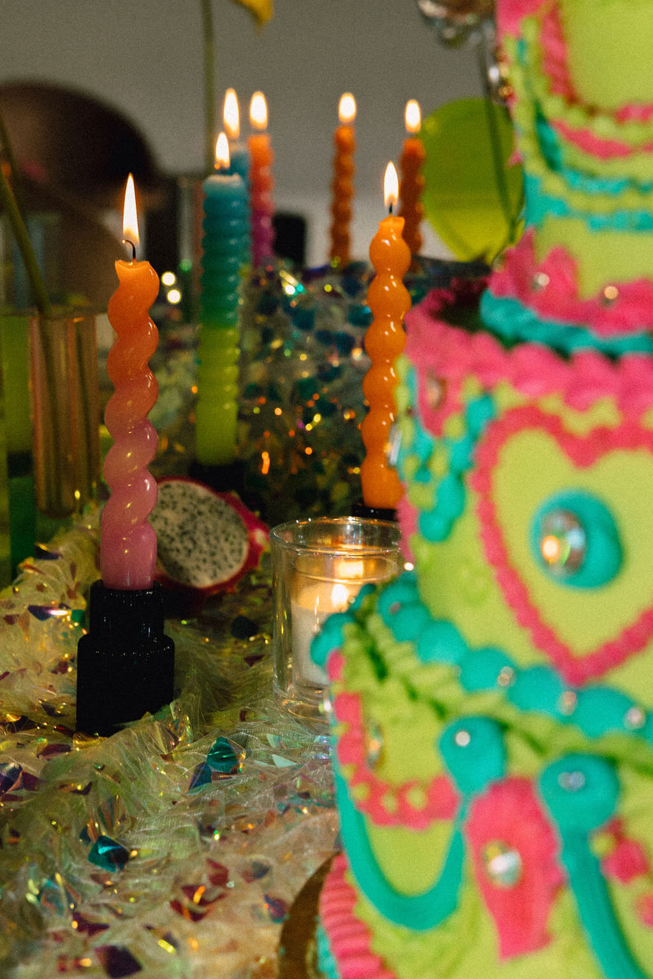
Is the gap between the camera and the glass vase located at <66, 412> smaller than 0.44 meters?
No.
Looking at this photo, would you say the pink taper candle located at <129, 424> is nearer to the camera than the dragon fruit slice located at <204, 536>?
Yes.
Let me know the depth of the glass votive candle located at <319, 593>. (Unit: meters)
Depth: 0.869 meters.
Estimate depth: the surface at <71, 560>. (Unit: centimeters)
It's roughly 96.0 centimeters from the lens.
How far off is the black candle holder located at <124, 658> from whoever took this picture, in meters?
That's 0.850 meters.
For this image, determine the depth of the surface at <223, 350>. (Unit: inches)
That's 42.6 inches.
